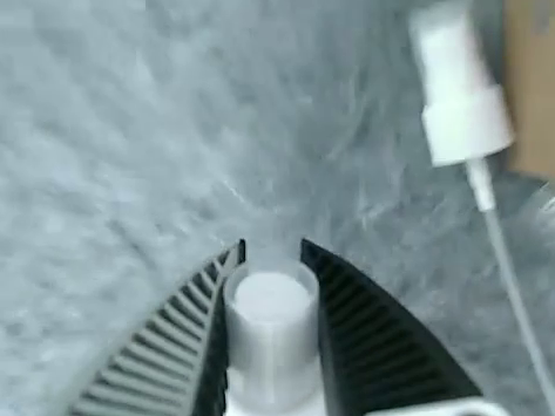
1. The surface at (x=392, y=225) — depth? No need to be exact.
17 cm
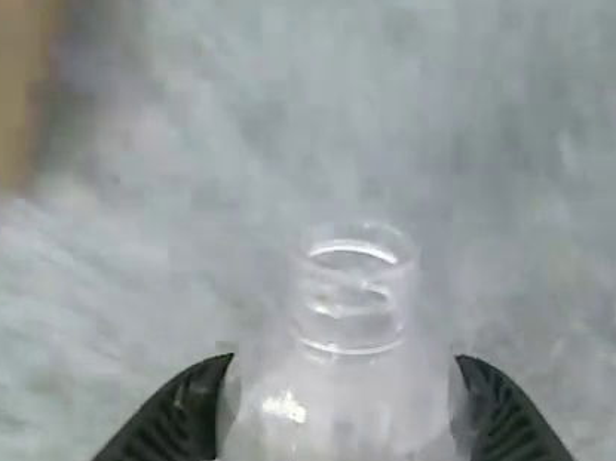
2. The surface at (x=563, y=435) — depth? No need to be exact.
22 cm
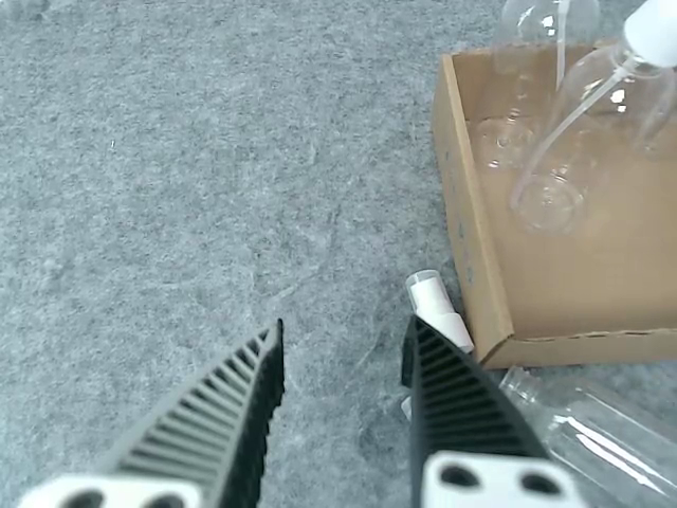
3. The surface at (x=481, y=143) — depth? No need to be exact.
28 cm
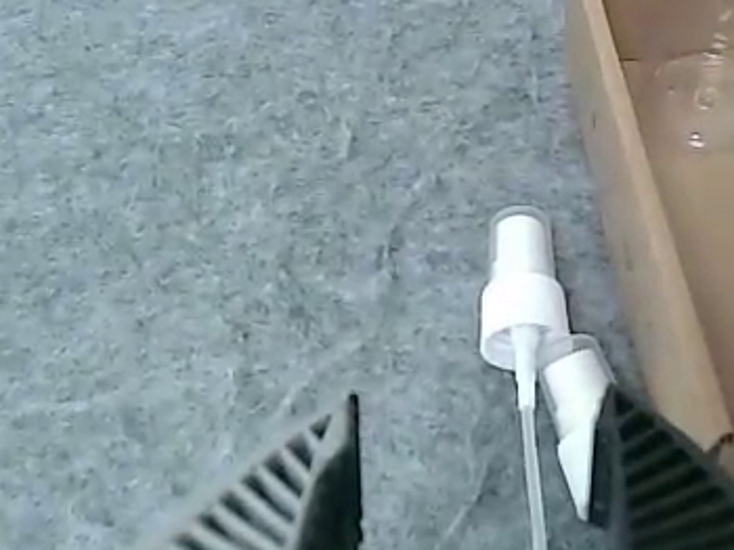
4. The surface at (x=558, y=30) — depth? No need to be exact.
32 cm
